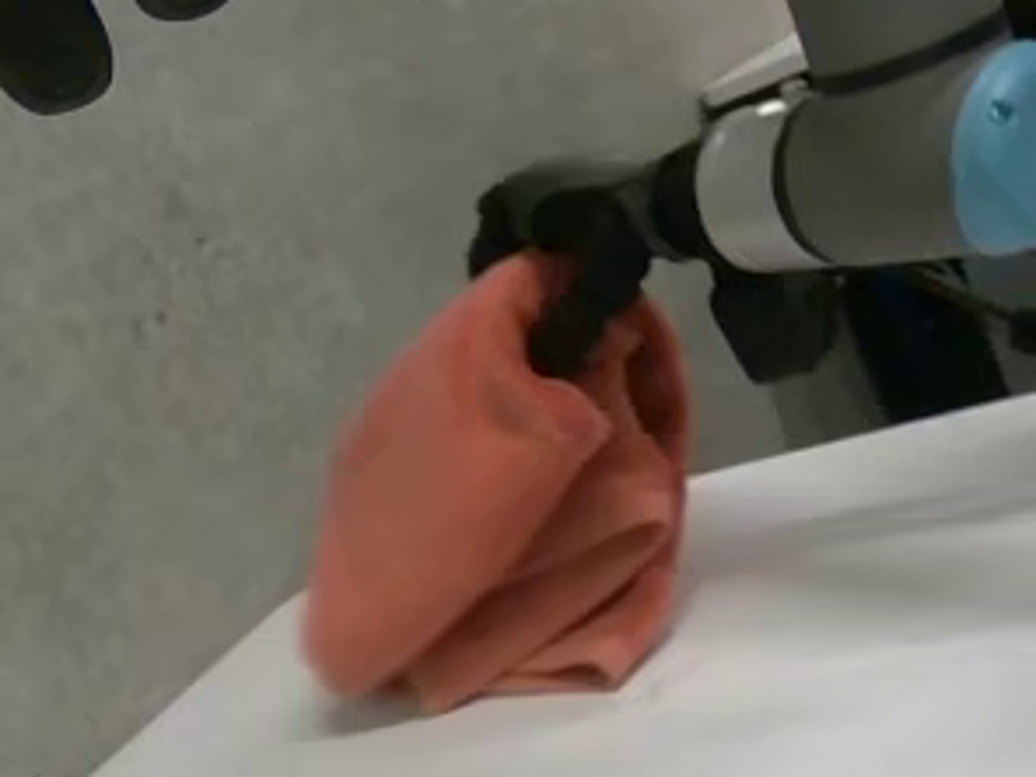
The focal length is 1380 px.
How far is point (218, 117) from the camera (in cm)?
100.4
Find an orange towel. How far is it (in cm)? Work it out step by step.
Location: (498, 547)
Edge pixels: (337, 456), (682, 520)
Size in the image = sqrt((682 - 337)^2 + (520 - 456)^2) = 351 px
Actual size ≈ 15.9 cm
Distance from the camera = focal length * actual size / size in the image = 1380 * 15.9 / 351 = 62.5 cm
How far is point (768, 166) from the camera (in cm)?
49.0
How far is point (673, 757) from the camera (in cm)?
51.3
